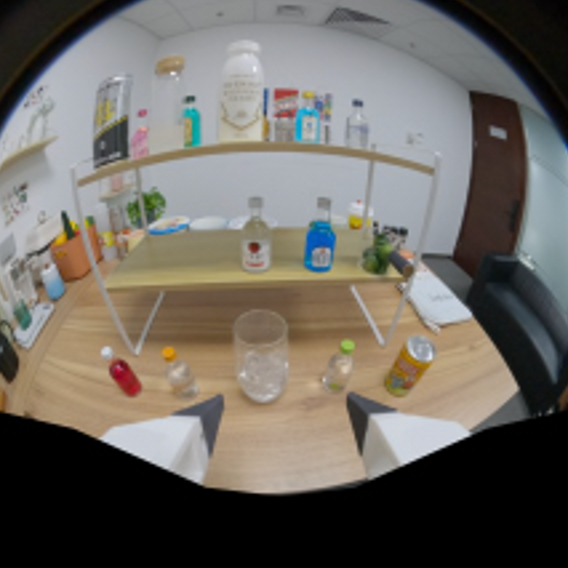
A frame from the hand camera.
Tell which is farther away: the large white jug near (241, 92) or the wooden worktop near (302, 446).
The wooden worktop.
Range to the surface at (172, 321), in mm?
450 mm.
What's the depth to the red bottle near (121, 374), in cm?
26.2 cm.
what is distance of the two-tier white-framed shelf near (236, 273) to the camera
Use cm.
31.1 cm.
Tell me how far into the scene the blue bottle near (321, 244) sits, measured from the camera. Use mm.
294 mm.
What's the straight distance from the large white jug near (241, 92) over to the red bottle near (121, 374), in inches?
15.7 in.
